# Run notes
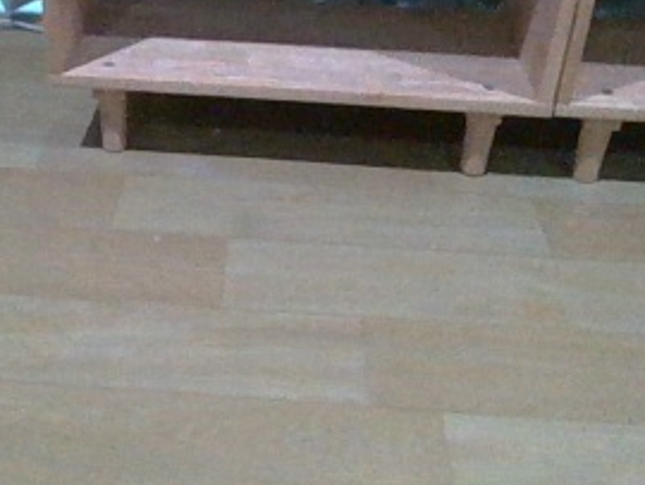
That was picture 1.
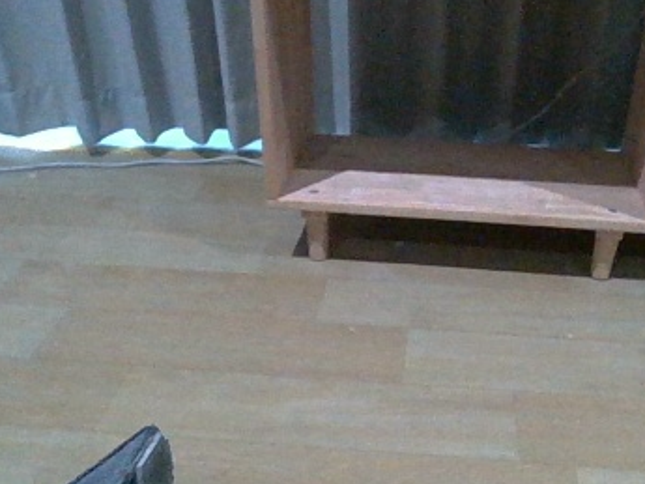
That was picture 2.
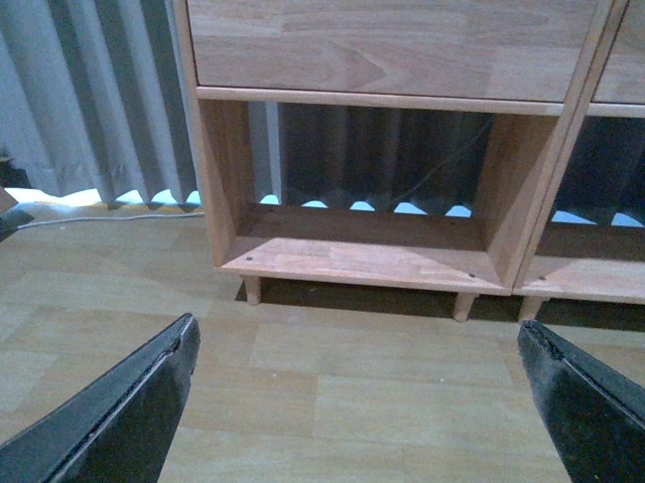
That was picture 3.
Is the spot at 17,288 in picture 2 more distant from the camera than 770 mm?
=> Yep.
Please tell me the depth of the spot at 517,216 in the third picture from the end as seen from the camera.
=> Approximately 1144 mm.
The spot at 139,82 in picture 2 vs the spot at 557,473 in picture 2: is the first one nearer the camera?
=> Nope.
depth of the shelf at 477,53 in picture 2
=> About 1360 mm from the camera.
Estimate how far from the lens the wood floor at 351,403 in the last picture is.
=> The camera is 702 mm from the wood floor at 351,403 in the last picture.
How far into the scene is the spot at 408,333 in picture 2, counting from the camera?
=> About 1036 mm.
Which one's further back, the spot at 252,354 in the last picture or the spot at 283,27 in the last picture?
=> The spot at 252,354 in the last picture is farther.
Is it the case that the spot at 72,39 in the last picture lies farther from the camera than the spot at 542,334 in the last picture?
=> Yep.
